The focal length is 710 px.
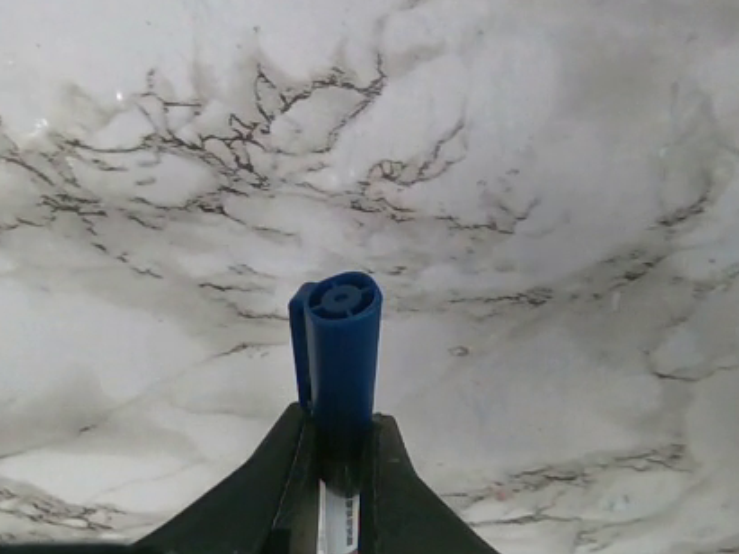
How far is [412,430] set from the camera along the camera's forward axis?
0.227 m

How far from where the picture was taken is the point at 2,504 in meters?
0.212

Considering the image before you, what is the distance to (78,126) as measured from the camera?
0.548 ft

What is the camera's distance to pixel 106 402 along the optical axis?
7.95 inches

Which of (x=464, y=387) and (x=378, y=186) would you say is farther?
(x=464, y=387)

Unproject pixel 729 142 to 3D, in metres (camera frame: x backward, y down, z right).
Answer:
(-0.199, -0.037, 0.100)

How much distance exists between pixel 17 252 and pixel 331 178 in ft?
0.268

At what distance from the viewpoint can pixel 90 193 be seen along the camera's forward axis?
17.4 cm

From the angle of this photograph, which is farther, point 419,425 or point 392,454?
point 419,425

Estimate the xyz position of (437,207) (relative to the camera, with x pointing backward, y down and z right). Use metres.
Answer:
(-0.193, -0.018, 0.018)

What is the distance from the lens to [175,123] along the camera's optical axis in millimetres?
170

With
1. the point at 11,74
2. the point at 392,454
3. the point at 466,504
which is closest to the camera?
the point at 392,454

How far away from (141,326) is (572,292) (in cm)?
12.6

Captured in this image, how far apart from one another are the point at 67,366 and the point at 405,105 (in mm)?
116

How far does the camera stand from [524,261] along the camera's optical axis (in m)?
0.205

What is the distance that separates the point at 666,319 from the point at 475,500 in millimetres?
91

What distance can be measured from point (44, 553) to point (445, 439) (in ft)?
0.664

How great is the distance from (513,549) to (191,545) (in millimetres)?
212

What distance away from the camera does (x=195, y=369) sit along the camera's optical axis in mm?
202

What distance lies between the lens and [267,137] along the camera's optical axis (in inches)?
6.92

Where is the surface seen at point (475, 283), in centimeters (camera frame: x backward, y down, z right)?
(-20.6, 0.2, 3.1)

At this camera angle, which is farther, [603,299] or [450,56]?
[603,299]

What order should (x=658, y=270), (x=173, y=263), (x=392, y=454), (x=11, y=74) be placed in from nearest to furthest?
1. (x=392, y=454)
2. (x=11, y=74)
3. (x=173, y=263)
4. (x=658, y=270)
